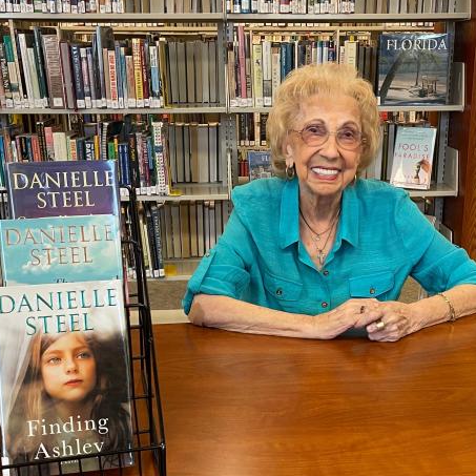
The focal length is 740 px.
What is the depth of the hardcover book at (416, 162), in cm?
390.6
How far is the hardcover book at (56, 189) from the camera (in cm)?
117.8
